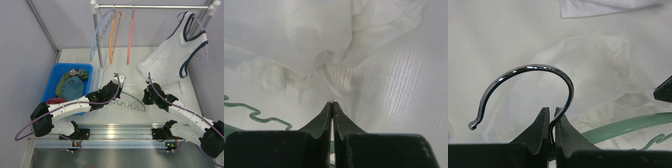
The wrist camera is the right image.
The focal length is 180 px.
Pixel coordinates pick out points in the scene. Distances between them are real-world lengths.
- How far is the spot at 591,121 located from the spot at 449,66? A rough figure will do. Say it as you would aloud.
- Twenty-eight centimetres
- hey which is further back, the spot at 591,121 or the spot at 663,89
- The spot at 591,121
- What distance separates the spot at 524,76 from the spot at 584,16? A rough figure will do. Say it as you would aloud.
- Seventeen centimetres
